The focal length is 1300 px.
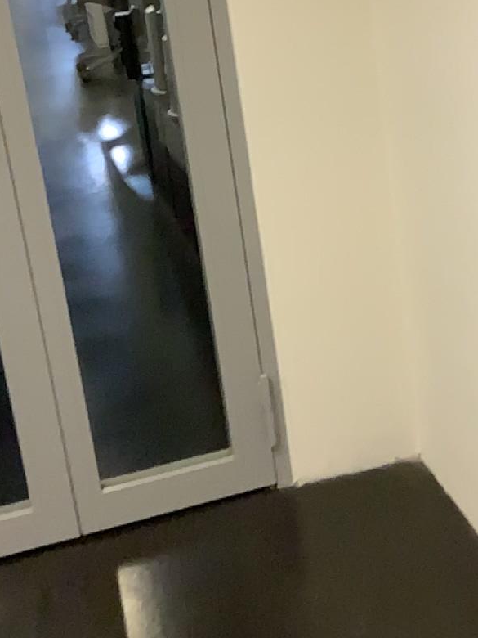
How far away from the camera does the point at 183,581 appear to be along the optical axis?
9.23ft

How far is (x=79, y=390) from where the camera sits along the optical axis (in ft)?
12.1

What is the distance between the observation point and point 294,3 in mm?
2702

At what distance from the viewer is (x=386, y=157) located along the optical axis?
2.86 meters

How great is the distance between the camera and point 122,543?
2.99 meters

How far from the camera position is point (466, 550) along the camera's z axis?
275cm

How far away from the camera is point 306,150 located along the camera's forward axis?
2.83m
